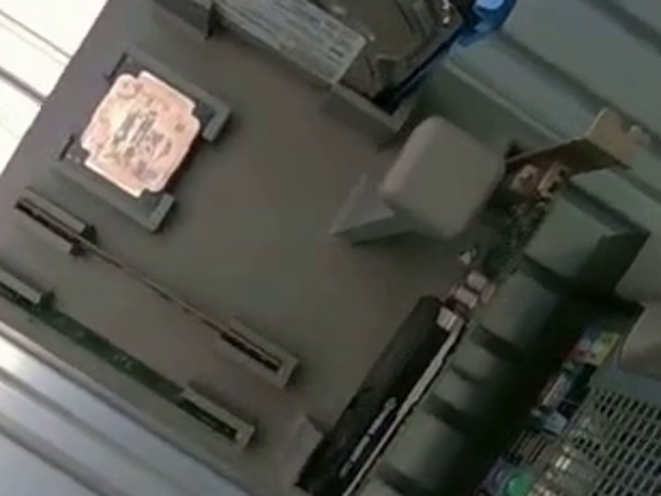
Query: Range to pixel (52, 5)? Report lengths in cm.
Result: roughly 38.7 cm
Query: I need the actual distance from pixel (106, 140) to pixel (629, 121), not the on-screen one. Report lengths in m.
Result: roughly 0.245 m
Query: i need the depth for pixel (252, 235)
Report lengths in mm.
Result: roughly 388 mm
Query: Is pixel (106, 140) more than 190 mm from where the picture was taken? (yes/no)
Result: yes
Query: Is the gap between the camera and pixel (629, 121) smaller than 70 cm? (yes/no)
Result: yes
